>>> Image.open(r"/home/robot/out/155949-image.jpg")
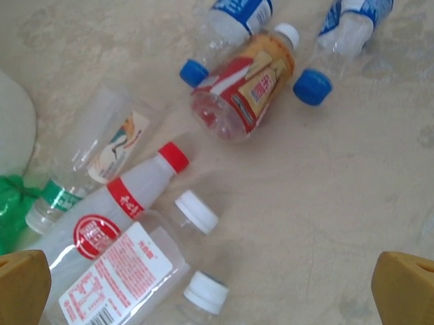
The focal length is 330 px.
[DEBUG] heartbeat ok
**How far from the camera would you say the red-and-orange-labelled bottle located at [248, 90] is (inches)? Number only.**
10.7

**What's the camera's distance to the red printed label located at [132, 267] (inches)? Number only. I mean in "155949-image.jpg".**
10.3

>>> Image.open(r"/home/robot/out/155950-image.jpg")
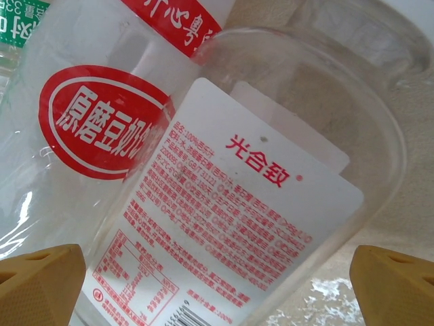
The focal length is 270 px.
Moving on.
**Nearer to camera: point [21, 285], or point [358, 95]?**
point [21, 285]

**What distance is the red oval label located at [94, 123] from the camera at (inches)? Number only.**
3.1

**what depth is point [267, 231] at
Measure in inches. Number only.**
2.7

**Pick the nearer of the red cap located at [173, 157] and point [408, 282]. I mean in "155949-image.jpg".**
point [408, 282]

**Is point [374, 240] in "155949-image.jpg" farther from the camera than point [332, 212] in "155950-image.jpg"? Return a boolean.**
True

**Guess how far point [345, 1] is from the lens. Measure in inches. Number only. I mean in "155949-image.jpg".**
11.1

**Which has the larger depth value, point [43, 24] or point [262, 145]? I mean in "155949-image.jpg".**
point [43, 24]

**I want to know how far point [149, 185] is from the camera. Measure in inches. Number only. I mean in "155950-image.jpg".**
3.2

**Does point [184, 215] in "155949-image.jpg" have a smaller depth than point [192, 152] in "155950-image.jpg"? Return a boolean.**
False

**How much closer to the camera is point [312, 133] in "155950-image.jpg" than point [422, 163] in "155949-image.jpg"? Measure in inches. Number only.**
8.4

